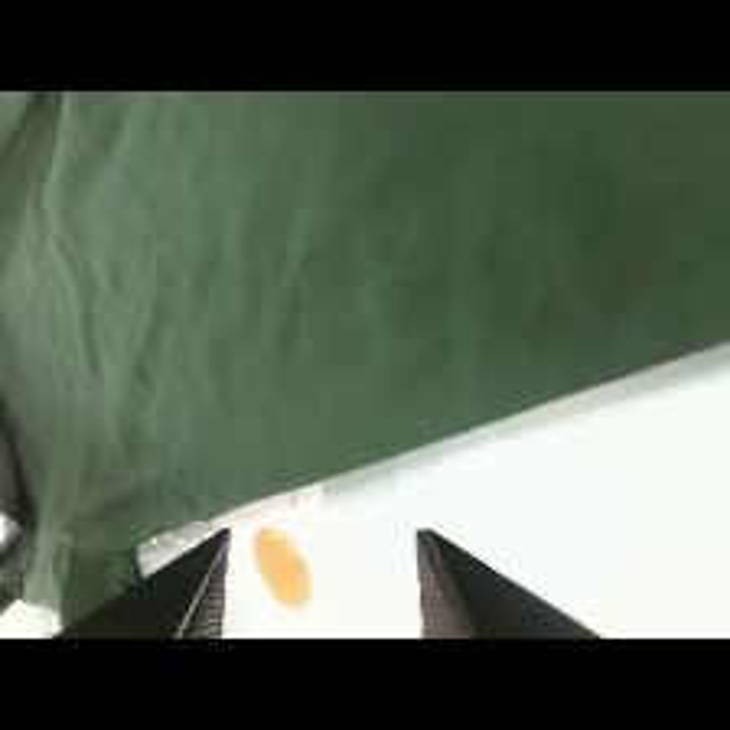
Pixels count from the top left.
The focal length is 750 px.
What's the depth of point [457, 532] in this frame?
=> It's roughly 10.0 inches from the lens.
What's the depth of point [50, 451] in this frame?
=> It's roughly 20.1 inches from the lens.
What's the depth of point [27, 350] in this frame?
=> It's roughly 19.1 inches from the lens.
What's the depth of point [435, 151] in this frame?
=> It's roughly 8.5 inches from the lens.
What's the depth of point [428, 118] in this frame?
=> It's roughly 8.5 inches from the lens.
